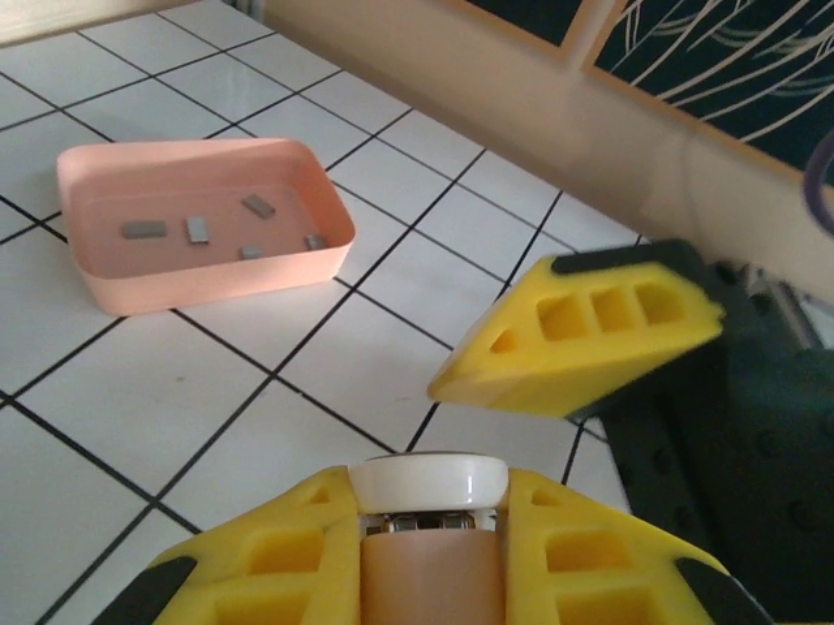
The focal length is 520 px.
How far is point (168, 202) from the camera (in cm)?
40.0
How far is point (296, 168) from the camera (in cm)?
43.8
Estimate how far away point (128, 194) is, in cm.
38.9
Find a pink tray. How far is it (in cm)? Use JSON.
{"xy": [170, 181], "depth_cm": 39.9}
